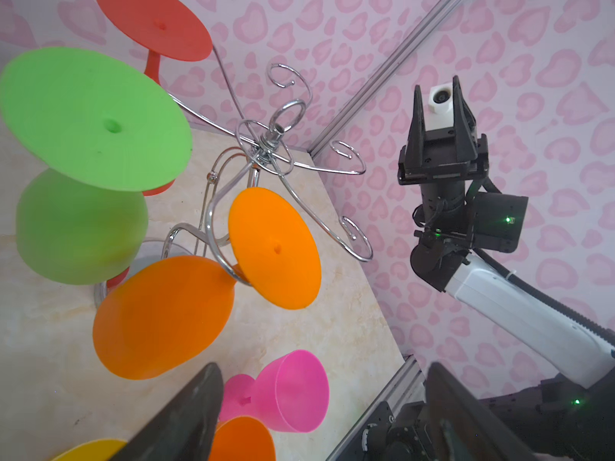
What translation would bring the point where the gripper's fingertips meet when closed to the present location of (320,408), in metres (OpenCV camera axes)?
(0.013, 0.161, 0.233)

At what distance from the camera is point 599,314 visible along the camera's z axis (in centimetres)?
50.9

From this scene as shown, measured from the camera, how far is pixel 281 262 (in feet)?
0.529

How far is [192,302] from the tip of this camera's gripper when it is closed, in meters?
0.128

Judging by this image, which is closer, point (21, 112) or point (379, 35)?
point (21, 112)

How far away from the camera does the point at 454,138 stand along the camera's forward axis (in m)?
0.308

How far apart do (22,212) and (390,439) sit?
56.1 centimetres

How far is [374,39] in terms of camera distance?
663mm

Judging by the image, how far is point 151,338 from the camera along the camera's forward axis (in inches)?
7.34

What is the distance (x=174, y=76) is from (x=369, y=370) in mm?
758

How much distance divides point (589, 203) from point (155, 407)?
2.812 ft

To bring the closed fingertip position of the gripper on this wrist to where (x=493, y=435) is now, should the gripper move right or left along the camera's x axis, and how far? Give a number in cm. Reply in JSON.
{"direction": "right", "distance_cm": 3.9}

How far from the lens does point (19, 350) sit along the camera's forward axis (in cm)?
30.8

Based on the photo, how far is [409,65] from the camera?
72.8cm

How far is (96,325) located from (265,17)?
1.862 ft

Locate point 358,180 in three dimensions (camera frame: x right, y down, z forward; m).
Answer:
(0.174, -0.159, 0.873)

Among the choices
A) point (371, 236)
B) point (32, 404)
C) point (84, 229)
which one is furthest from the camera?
point (371, 236)

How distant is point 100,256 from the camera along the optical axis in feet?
0.691

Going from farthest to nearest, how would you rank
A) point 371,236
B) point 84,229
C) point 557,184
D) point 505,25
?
point 371,236
point 505,25
point 557,184
point 84,229

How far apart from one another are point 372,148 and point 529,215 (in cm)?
45.4

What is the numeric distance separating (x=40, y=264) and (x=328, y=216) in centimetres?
66.9

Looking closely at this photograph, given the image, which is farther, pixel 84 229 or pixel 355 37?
pixel 355 37

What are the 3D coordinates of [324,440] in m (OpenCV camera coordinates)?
(0.034, 0.366, 0.479)

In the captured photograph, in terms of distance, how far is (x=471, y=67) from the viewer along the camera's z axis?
0.629 m

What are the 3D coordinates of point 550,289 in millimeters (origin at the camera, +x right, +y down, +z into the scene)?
(558, 127, 560)

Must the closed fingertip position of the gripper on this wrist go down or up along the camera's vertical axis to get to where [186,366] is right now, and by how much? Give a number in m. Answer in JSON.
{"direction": "down", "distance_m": 0.141}

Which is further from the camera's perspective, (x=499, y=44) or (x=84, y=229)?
(x=499, y=44)
